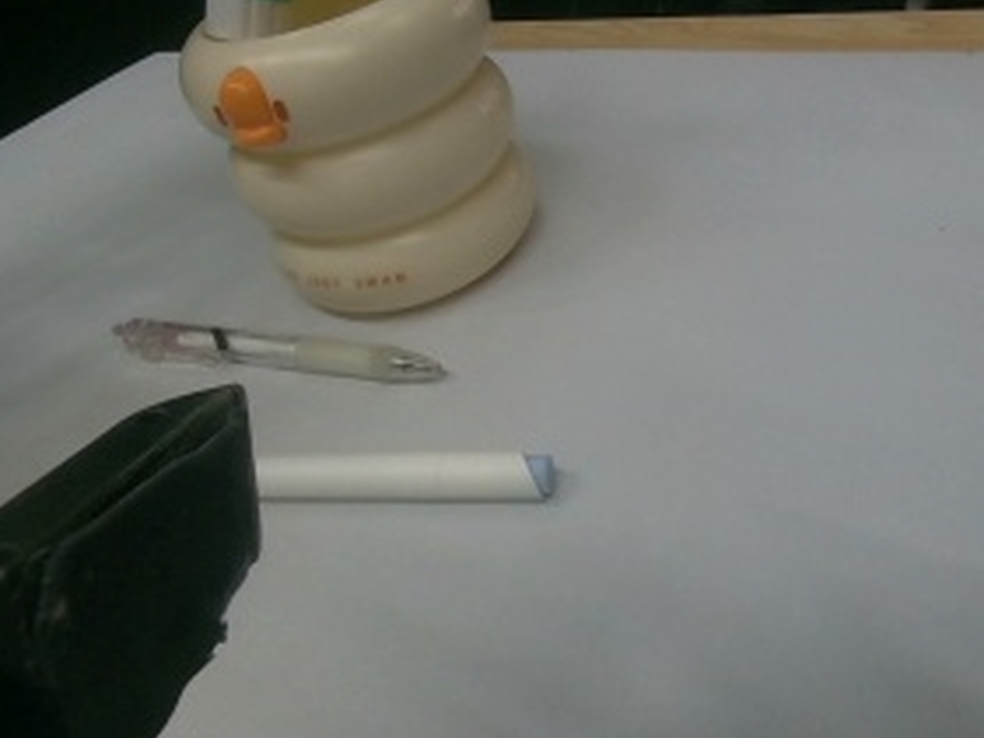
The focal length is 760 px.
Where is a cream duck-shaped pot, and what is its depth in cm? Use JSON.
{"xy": [355, 103], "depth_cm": 21.8}
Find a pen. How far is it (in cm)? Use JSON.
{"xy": [159, 341], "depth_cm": 29.4}
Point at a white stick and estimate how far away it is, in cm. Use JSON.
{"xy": [411, 477], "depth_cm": 20.5}
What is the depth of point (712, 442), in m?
0.204
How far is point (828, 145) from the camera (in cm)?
29.6
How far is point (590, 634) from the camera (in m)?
0.172
